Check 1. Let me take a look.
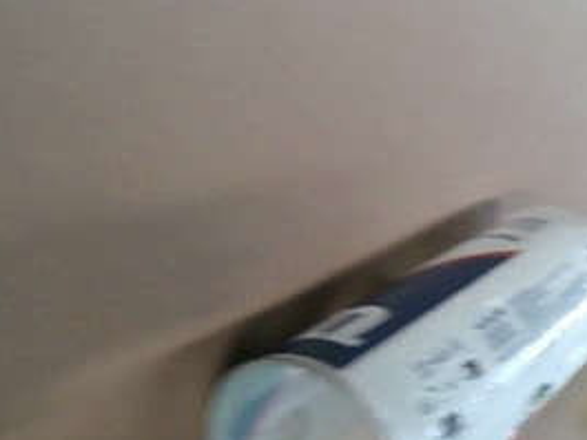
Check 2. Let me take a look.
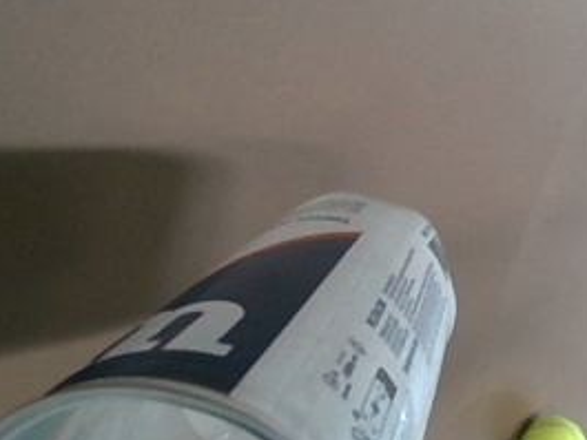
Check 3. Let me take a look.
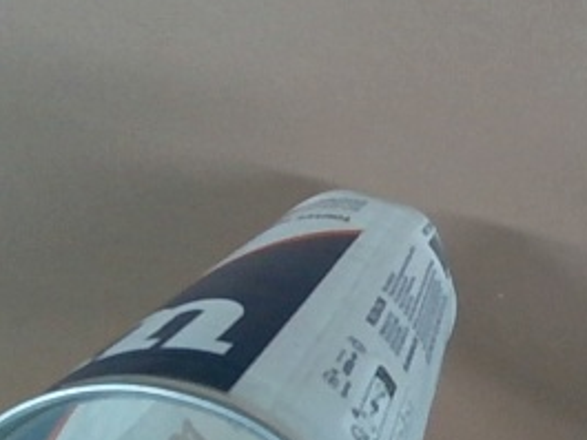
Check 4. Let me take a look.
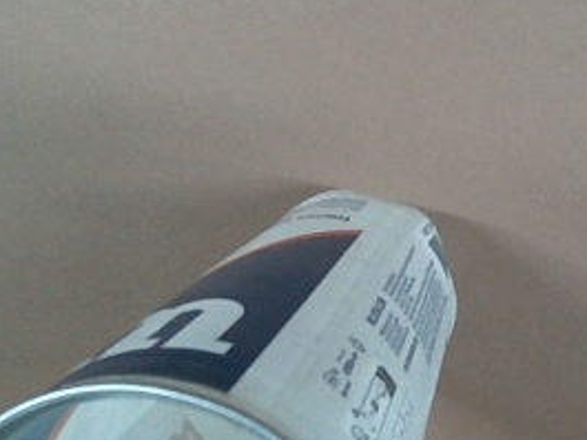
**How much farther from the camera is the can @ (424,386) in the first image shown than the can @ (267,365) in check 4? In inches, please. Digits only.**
4.0

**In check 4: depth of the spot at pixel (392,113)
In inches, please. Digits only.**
13.4

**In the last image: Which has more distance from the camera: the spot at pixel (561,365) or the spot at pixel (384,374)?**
spot at pixel (561,365)

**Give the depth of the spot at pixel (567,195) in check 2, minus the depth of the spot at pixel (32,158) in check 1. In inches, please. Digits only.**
17.2

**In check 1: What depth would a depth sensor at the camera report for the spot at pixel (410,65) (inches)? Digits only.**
11.9

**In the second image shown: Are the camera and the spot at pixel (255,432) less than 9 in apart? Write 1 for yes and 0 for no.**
1

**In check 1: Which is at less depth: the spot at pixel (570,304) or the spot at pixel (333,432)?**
spot at pixel (333,432)

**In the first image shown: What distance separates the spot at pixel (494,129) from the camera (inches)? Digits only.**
14.9

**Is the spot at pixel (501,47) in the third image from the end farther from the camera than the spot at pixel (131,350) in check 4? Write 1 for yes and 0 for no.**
1

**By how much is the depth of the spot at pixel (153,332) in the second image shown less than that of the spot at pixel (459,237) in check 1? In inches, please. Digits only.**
8.5

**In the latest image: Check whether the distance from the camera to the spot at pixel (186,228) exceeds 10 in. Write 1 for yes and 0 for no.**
1

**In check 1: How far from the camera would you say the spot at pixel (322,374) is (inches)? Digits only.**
9.8

